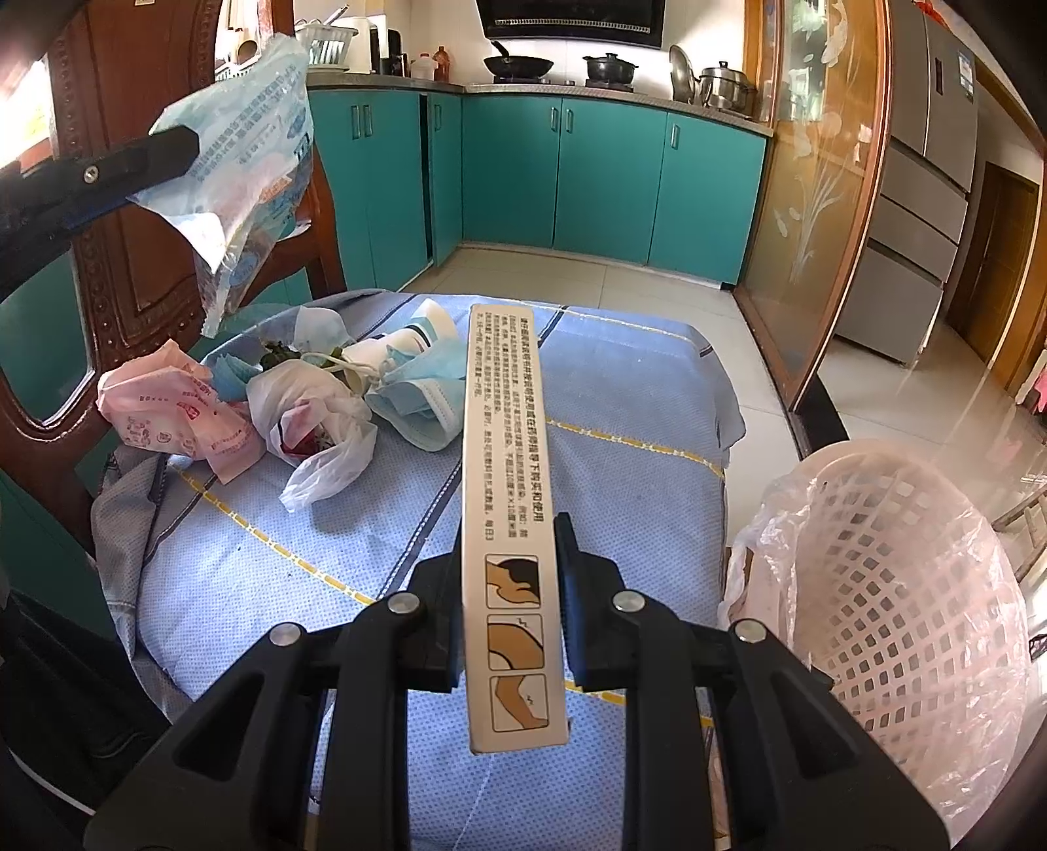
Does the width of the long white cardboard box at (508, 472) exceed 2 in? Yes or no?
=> no
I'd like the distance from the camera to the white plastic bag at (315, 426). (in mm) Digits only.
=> 209
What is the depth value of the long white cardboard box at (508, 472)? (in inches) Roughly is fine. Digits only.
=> 4
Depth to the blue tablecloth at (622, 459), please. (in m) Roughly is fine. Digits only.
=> 0.24
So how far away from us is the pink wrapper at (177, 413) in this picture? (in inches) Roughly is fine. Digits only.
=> 8
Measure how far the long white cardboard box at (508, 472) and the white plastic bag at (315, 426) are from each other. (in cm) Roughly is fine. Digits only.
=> 15
